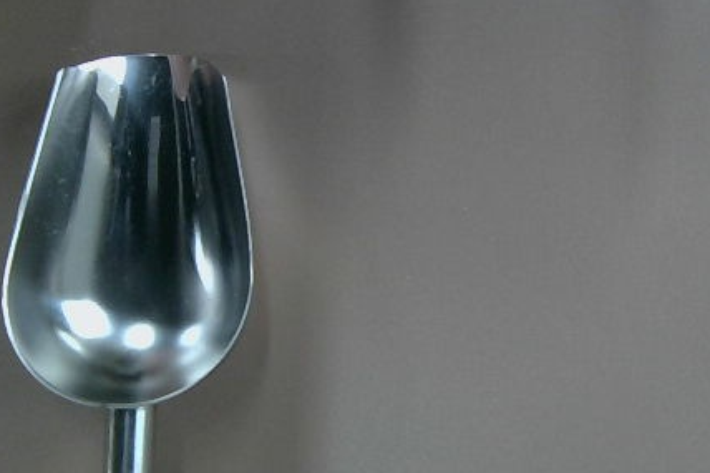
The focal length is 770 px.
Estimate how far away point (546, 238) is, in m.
0.351
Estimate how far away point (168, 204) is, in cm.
32.1
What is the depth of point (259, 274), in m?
0.347
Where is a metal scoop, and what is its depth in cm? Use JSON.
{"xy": [130, 266], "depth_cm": 31.6}
